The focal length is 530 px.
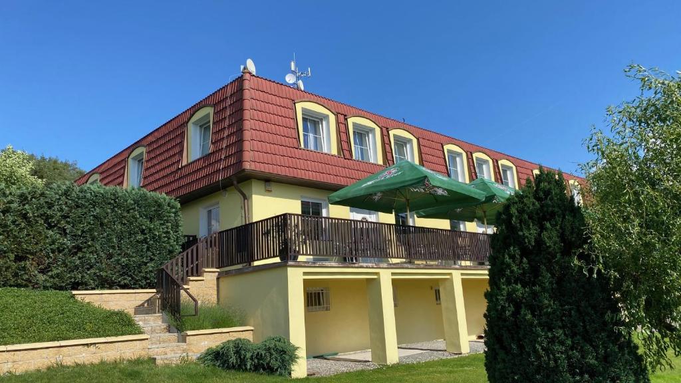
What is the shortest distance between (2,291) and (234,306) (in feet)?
15.0

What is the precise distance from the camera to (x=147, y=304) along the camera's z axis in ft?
38.1

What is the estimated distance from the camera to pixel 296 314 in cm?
1018

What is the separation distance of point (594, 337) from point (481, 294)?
12.5 metres

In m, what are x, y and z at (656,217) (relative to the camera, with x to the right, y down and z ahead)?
(3.47, 0.29, 5.81)

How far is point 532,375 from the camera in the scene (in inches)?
228

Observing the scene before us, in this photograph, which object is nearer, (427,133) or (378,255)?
(378,255)

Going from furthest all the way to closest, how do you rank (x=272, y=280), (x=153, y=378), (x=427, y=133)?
(x=427, y=133)
(x=272, y=280)
(x=153, y=378)

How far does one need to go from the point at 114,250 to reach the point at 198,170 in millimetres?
3470

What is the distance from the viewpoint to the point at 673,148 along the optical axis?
6.01m

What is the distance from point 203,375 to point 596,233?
6.25 metres

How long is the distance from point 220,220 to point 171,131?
4.18m

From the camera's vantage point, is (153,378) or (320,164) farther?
(320,164)

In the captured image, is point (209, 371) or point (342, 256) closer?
point (209, 371)

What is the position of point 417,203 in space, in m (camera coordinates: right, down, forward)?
(2.11, 0.34, 14.44)

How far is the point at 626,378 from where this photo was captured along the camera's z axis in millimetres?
5645

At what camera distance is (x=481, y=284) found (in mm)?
17562

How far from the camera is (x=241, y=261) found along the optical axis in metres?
12.0

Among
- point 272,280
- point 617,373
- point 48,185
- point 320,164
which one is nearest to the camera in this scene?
point 617,373

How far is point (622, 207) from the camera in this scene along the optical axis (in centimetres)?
612

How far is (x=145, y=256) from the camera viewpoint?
43.2 ft

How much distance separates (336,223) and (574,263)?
6.43 metres

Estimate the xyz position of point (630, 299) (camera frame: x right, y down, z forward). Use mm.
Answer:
(3250, 1210, 5934)
